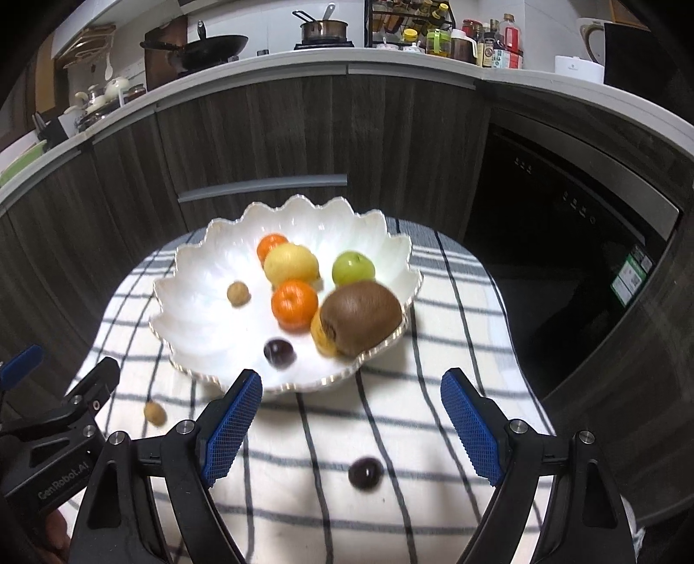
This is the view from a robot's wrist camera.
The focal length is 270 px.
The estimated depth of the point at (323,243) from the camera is 14.1 inches.
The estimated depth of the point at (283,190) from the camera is 29.9 inches.
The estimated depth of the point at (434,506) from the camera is 6.2 inches.
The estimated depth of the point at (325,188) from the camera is 30.3 inches.
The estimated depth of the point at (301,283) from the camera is 10.5 inches.
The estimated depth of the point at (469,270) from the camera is 14.0 inches.
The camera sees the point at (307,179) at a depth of 29.3 inches.
